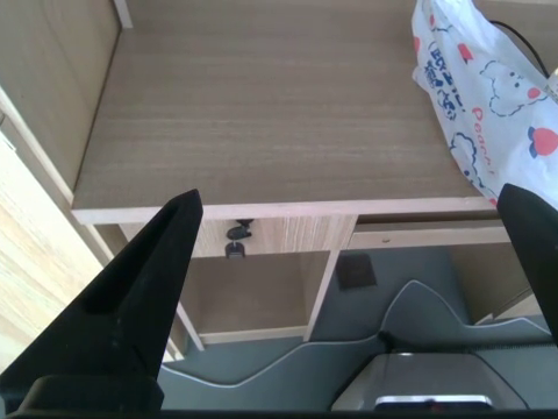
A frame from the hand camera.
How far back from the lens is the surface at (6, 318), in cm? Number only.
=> 60.8
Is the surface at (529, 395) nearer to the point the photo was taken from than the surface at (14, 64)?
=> No.
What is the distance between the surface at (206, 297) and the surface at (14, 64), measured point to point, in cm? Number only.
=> 72.7
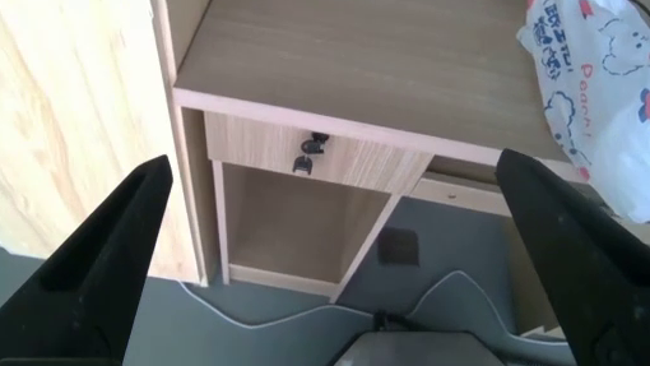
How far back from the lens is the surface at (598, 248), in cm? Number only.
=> 9.0
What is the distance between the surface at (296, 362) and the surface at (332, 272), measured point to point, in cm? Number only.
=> 23.2
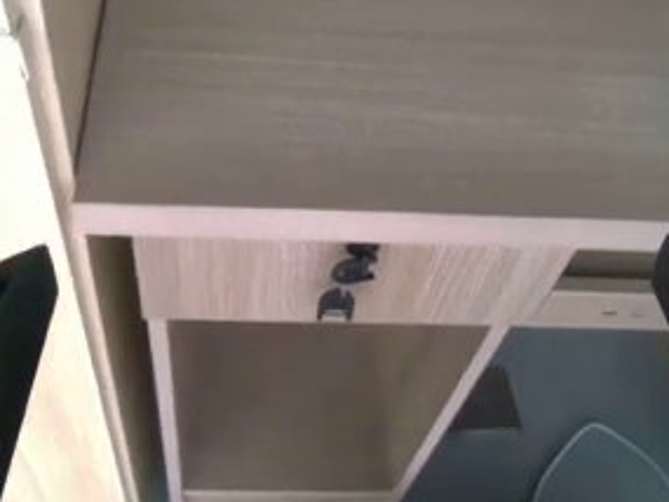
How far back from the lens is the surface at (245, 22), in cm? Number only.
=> 53.9
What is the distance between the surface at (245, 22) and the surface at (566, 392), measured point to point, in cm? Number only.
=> 89.3
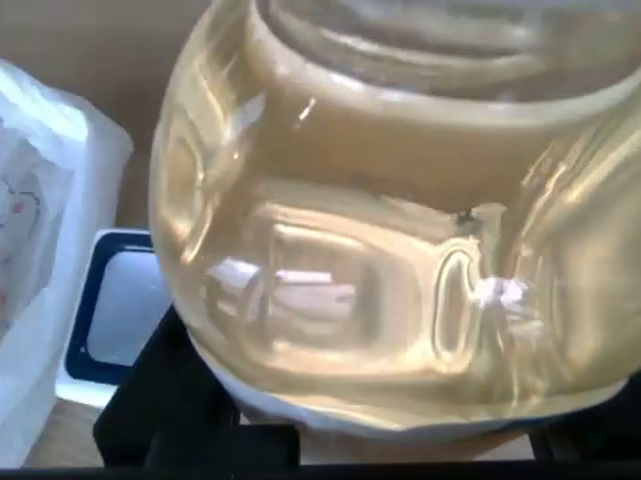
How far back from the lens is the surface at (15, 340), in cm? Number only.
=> 25.2
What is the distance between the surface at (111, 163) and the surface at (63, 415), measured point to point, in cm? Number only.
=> 18.5
